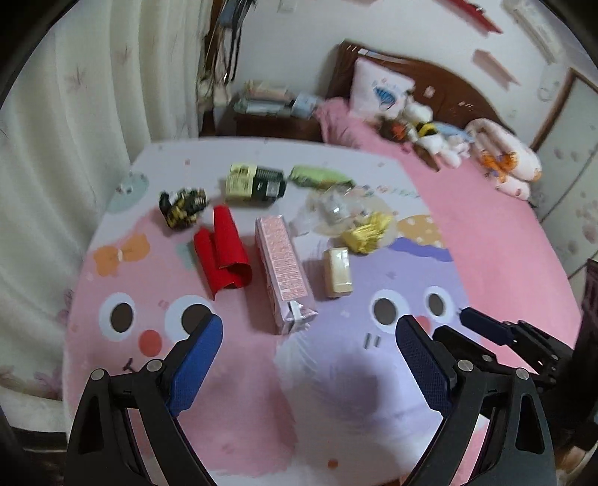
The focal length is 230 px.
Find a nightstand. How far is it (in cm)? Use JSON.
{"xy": [250, 125], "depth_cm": 99.3}
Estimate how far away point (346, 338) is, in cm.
28.0
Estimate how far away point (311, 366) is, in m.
0.25
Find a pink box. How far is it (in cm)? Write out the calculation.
Location: (289, 291)
Edge pixels: (265, 277), (302, 268)
Size in pixels = √((302 - 265)² + (277 - 268)²) = 38 px
Real size ≈ 4.3 cm
Depth = focal length × real size / size in pixels = 230 × 4.3 / 38 = 26.0 cm
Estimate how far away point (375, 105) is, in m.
0.98
